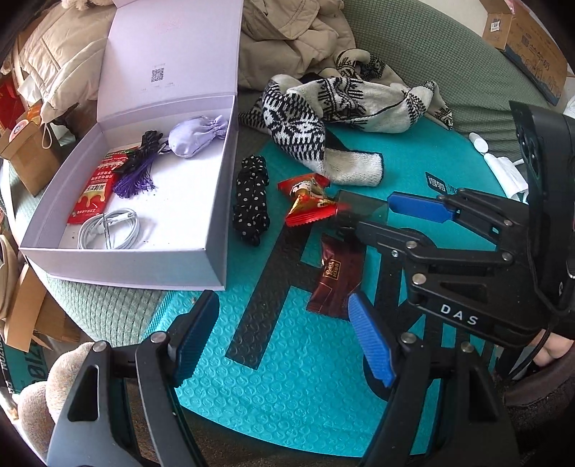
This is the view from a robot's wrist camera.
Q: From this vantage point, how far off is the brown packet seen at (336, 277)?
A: 162 millimeters from the camera.
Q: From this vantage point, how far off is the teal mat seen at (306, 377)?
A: 128 millimeters from the camera.
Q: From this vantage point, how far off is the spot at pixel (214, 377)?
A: 122 millimeters from the camera.
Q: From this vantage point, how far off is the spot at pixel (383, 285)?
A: 174 millimeters from the camera.
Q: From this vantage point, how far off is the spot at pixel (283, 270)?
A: 173 millimeters from the camera.
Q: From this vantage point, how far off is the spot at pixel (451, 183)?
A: 269 millimeters from the camera.
